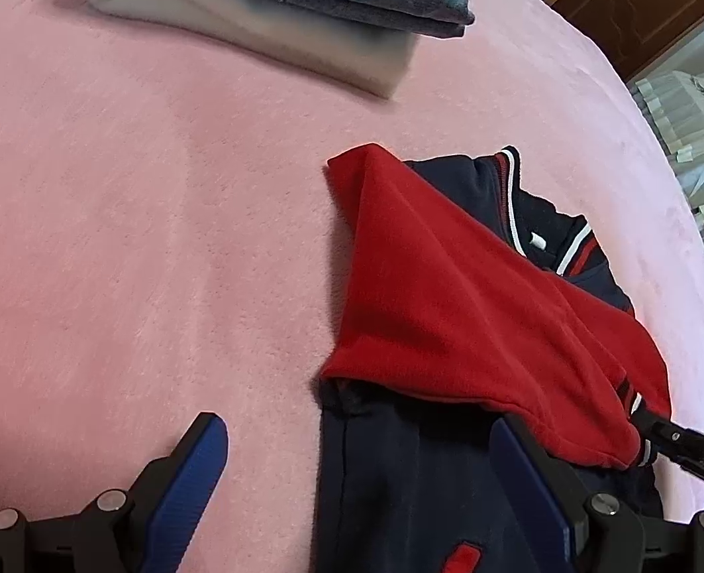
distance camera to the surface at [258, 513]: 5.0 inches
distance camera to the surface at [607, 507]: 2.6 inches
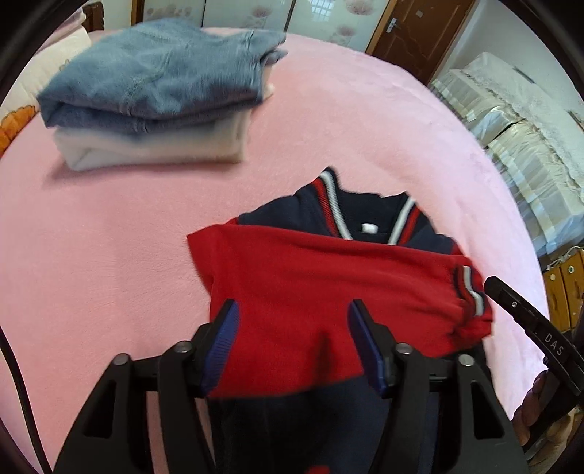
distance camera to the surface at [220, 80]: 5.3 inches
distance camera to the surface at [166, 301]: 5.5 inches
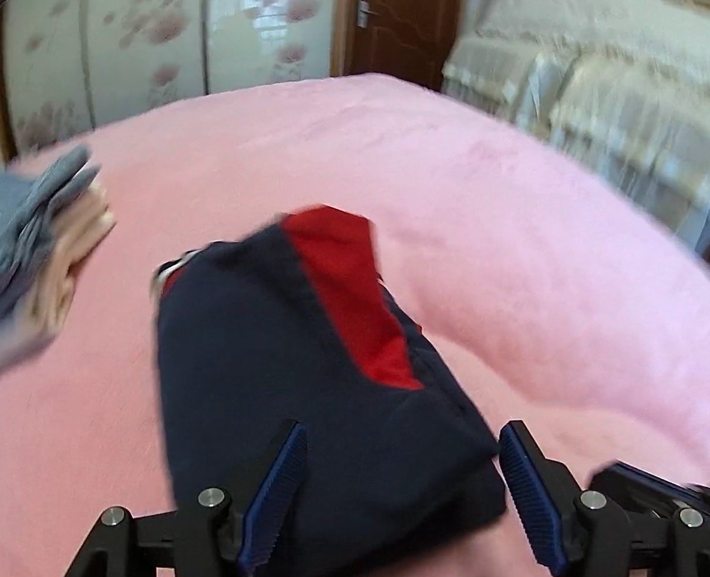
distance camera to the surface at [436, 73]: 100.7 inches
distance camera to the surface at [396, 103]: 33.2 inches
